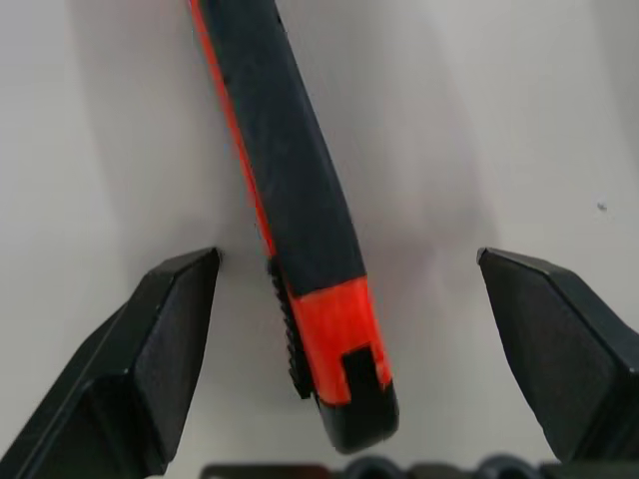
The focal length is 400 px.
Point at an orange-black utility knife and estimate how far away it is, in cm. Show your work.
Pixel: (340, 366)
Endpoints: (260, 229), (347, 204)
Size in pixels = √((347 − 260)² + (229 − 204)²) = 91 px
Actual size ≈ 1.9 cm
Depth = focal length × actual size / size in pixels = 400 × 1.9 / 91 = 8.4 cm
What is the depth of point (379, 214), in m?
0.108
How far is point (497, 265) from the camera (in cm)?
9.2
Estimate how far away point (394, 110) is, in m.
0.107
